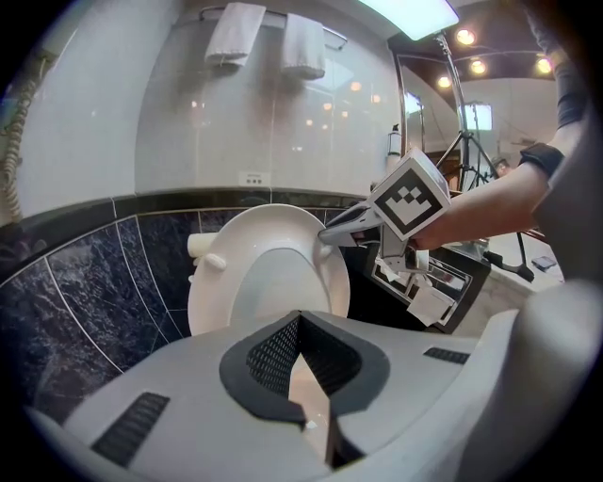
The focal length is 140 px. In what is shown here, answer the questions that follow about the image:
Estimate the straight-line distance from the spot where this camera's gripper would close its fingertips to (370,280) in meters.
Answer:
0.527

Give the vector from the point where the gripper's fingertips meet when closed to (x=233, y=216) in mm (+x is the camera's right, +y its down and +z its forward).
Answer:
(-227, -127, 333)

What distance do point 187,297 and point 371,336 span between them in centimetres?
65.5

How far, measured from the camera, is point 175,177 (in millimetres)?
335

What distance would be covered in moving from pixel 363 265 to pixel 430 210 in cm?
50.2

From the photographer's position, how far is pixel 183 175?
34.3cm

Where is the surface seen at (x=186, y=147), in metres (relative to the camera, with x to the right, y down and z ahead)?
(-0.343, -0.276, 0.318)

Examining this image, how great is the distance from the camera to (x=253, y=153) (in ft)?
1.329

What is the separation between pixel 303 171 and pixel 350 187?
8.88 inches

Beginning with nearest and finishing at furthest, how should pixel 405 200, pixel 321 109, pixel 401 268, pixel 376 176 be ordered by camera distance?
pixel 405 200, pixel 401 268, pixel 321 109, pixel 376 176

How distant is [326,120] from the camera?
448mm

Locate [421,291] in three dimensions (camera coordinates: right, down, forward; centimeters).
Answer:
(36.6, 16.0, 33.6)

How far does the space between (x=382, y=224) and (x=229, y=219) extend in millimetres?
439

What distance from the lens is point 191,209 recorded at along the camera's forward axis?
15.12 inches

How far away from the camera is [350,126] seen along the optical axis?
48.7 centimetres

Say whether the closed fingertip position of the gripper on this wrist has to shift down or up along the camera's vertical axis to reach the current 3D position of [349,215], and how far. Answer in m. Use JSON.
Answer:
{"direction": "up", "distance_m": 0.095}

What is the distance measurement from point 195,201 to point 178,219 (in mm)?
84

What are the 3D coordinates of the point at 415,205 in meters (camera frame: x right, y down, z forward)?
(0.117, -0.033, 0.118)

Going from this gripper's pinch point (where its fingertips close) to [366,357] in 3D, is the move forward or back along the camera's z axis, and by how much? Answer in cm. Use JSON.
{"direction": "back", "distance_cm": 6.1}

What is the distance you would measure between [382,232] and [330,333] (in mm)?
143

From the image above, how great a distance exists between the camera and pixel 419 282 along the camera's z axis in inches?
13.55

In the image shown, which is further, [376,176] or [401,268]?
[376,176]

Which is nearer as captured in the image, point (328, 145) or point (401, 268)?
point (401, 268)

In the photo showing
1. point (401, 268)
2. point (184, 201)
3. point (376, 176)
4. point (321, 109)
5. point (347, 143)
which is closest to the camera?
point (401, 268)

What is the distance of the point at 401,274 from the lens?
39.6cm

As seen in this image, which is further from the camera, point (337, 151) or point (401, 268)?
point (337, 151)

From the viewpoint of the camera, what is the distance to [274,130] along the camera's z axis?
401 millimetres
